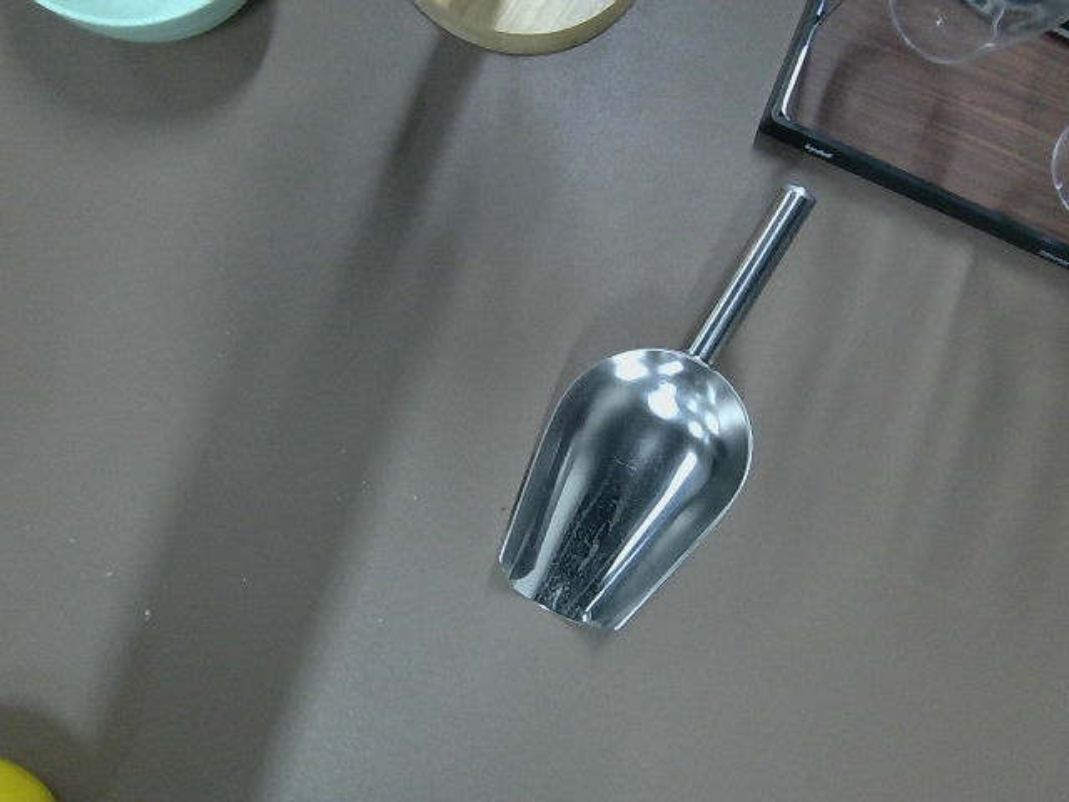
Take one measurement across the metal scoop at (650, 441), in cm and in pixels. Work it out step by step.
Actual size: about 21.6 cm
Opposite edges: (564, 615), (760, 224)
Size in the image = sqrt((760 - 564)^2 + (615 - 224)^2) = 437 px
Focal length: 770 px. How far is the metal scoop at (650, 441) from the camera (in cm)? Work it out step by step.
Distance from the camera = focal length * actual size / size in the image = 770 * 21.6 / 437 = 38.1 cm
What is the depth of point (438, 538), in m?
0.40
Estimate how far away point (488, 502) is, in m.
0.40
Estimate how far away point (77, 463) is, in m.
0.38
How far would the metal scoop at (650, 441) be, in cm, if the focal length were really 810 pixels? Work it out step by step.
Distance from the camera = focal length * actual size / size in the image = 810 * 21.6 / 437 = 40.0 cm
